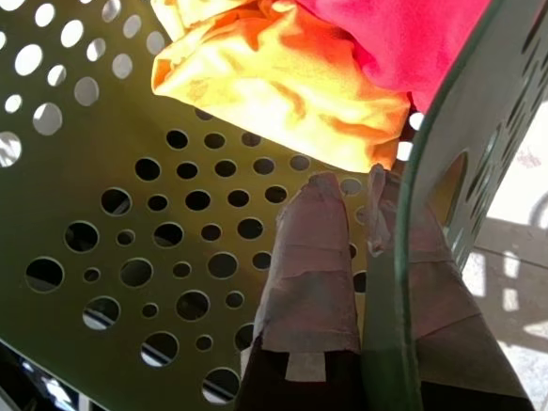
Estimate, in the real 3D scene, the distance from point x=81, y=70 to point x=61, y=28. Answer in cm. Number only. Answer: 2.2
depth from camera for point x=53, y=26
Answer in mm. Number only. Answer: 261
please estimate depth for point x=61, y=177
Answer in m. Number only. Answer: 0.283
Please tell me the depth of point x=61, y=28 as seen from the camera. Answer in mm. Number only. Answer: 267
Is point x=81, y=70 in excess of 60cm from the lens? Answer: Nope
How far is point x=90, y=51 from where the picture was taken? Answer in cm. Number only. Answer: 28.6
